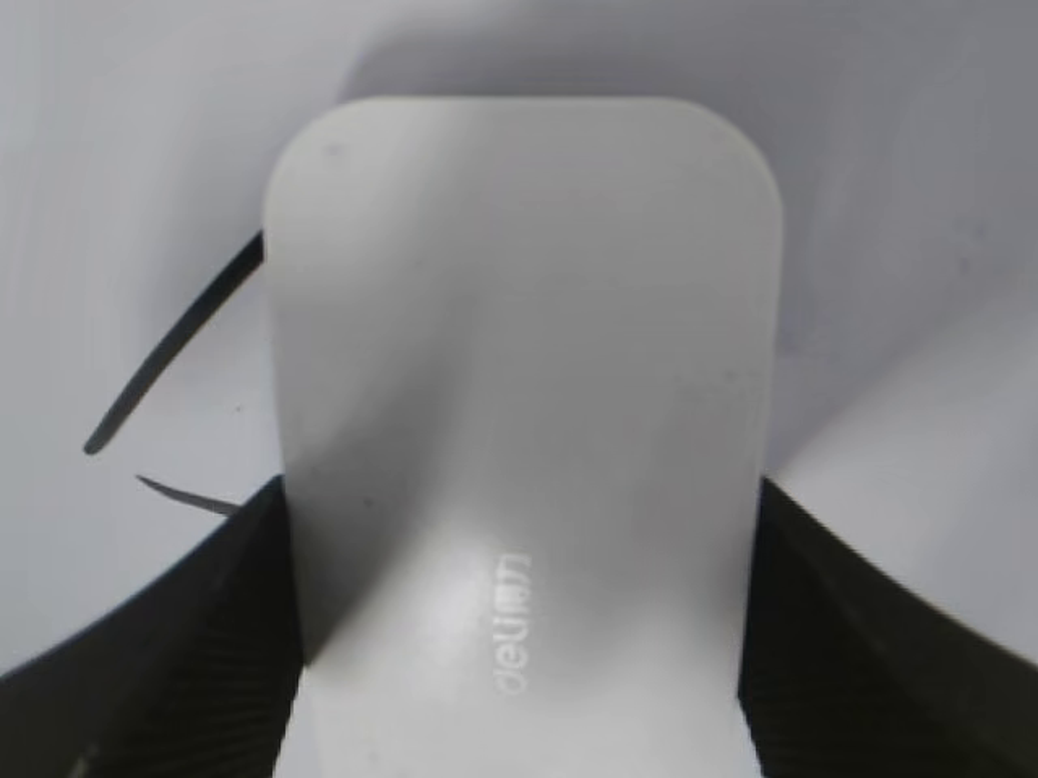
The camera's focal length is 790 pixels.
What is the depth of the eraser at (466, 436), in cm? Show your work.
True size ≈ 6.1 cm
Opposite edges: (281, 436), (764, 436)
Size in the image = 764 - 281 = 483 px
Depth = focal length * true size / size in the image = 790 * 6.1 / 483 = 10.0 cm
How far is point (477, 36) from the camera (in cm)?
12.4
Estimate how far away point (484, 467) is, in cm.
10.0
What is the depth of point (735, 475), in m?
0.100
